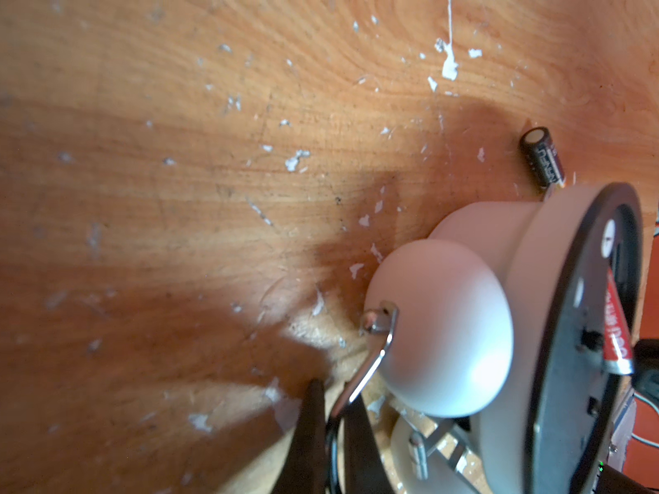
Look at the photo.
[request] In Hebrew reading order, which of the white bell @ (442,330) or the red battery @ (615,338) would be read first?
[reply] The red battery.
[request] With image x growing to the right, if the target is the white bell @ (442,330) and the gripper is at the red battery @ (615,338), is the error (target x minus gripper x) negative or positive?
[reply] Negative.
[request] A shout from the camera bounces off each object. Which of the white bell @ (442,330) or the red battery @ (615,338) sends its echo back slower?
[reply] The red battery.
